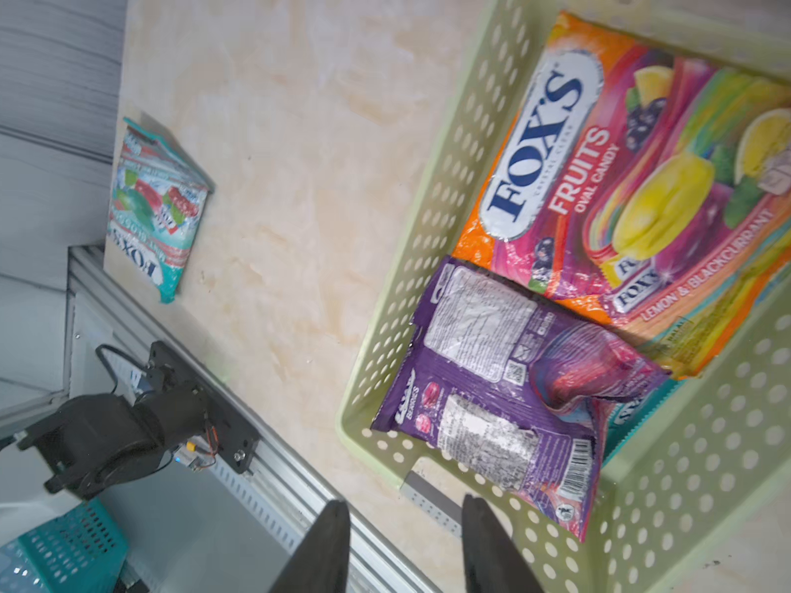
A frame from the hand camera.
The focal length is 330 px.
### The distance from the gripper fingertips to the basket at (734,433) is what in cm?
20

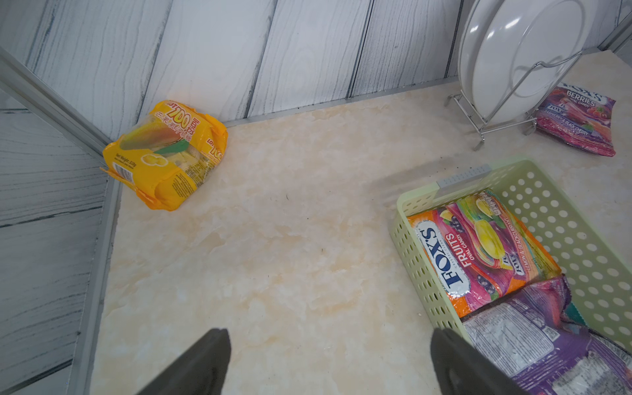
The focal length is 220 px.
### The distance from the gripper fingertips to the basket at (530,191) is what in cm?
37

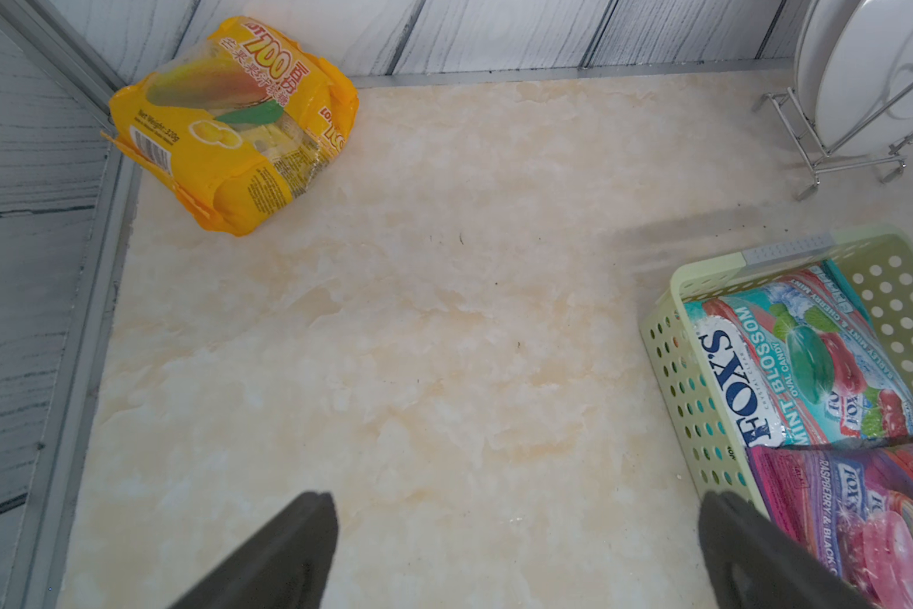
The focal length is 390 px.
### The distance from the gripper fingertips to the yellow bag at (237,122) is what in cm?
36

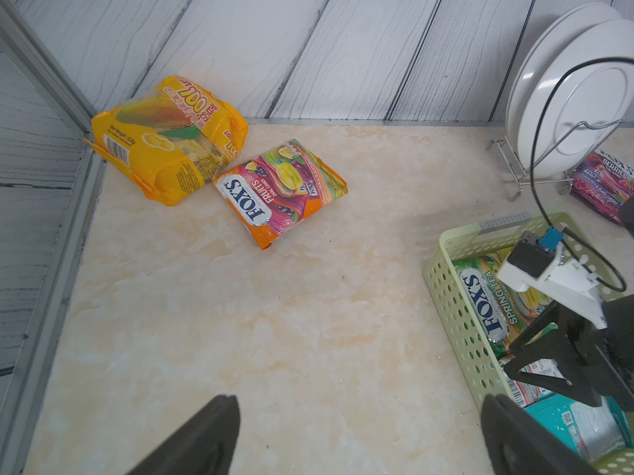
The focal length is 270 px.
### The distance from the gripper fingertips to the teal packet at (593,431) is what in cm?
37

